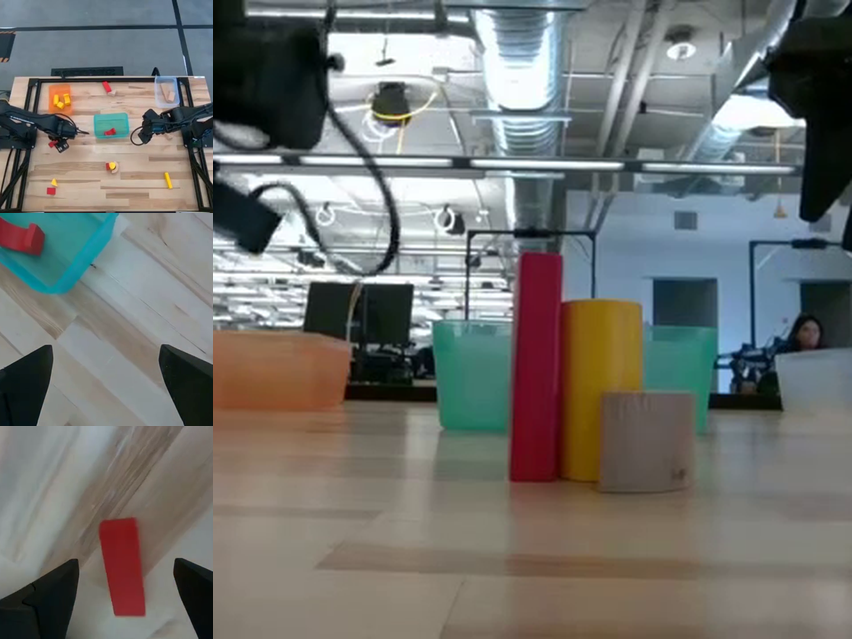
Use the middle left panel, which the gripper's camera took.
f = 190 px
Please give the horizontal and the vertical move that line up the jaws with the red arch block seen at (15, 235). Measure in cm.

left by 10.4, up by 7.2

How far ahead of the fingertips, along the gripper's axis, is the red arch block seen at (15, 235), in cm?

16.4

